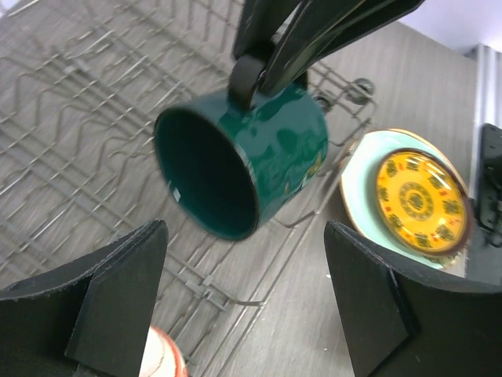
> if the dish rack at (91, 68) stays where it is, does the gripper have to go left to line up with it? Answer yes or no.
Yes.
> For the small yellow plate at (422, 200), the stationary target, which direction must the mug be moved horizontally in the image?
Right.
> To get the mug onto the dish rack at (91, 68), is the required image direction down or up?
Up.
